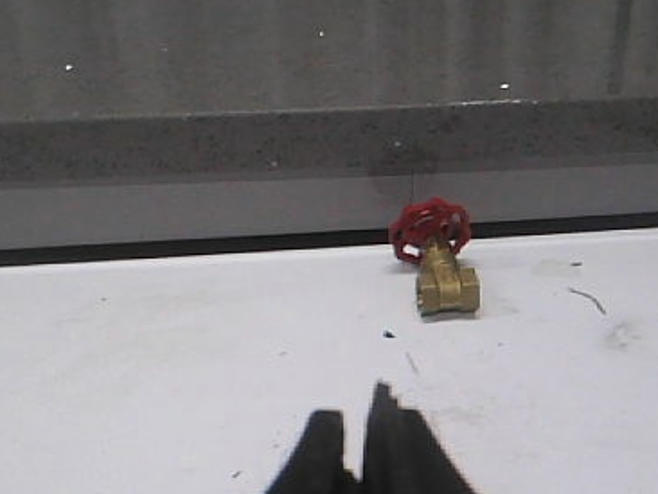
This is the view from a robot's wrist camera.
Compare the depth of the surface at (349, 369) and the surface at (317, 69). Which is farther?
The surface at (317, 69)
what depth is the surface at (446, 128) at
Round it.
Approximately 55 centimeters
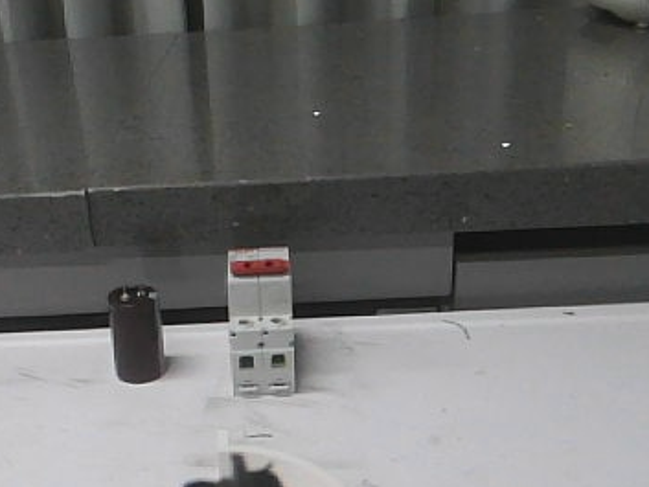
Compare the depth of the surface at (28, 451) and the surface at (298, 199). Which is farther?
The surface at (298, 199)
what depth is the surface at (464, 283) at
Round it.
Approximately 60 centimeters
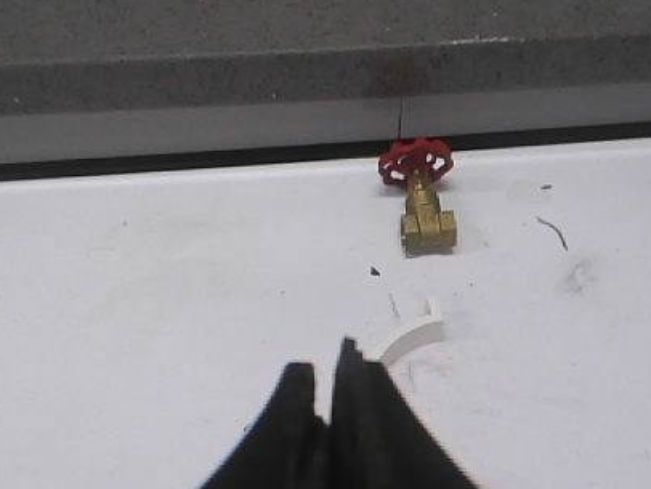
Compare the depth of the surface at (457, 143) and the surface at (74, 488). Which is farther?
The surface at (457, 143)
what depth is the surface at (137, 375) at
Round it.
Approximately 45 centimeters
